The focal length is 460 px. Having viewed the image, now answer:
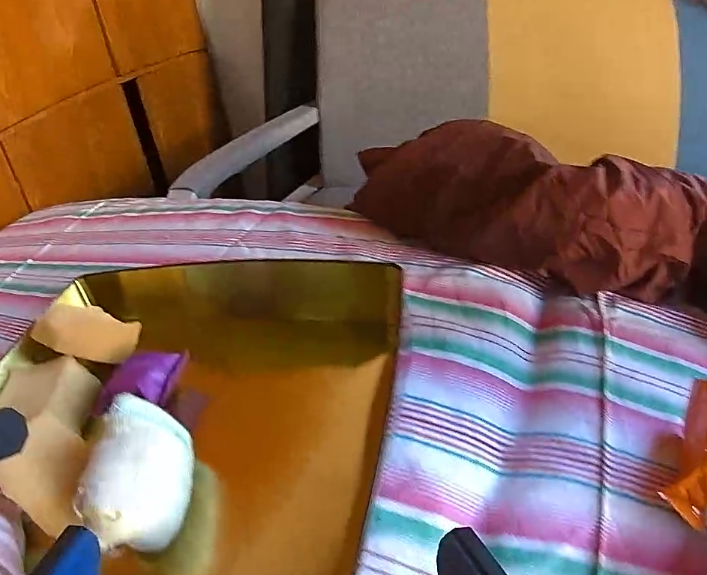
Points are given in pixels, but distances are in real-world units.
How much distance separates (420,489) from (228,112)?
1.443 meters

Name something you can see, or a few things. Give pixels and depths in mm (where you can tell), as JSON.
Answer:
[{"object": "purple packet", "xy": [147, 375], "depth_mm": 265}, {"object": "orange snack packet", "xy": [705, 461]}, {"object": "dark red cloth", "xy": [607, 212], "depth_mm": 302}, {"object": "white sock", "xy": [139, 475], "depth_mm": 181}, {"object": "tray", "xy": [344, 475], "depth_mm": 233}]

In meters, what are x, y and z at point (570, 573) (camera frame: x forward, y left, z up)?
(0.175, -0.114, -0.127)

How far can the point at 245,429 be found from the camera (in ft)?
0.862

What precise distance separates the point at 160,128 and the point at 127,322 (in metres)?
0.998

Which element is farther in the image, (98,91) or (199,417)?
(98,91)

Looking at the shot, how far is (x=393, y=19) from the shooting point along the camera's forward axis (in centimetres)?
84.7

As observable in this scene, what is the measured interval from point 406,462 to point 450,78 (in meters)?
0.819

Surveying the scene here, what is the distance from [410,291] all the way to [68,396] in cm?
26.2

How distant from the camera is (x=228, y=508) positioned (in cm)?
21.8

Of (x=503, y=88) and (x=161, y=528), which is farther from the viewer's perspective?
(x=503, y=88)

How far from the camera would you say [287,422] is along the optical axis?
26.6 cm

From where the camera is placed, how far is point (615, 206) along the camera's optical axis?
0.300 m

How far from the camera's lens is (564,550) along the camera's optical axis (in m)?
0.186

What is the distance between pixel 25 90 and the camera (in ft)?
2.547

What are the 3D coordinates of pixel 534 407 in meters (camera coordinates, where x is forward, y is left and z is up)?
(0.271, -0.117, -0.069)

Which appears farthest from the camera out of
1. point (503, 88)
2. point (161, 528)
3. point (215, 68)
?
point (215, 68)

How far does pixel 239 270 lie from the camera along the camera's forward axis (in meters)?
0.328
